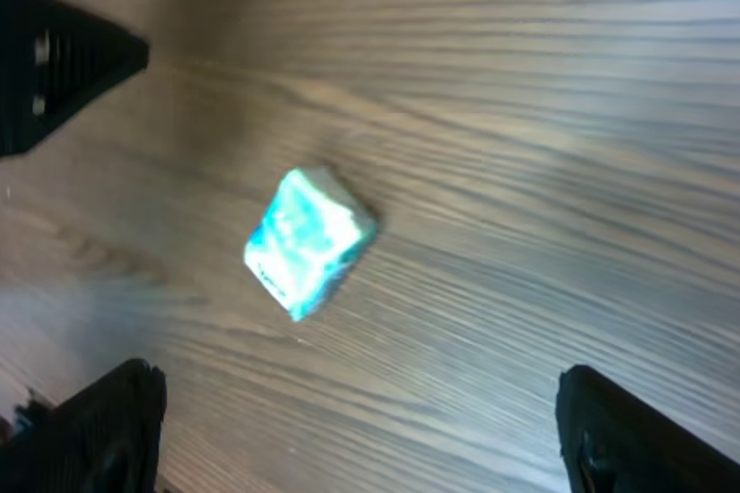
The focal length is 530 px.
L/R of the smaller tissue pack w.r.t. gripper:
Left
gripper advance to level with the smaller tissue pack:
17.5 cm
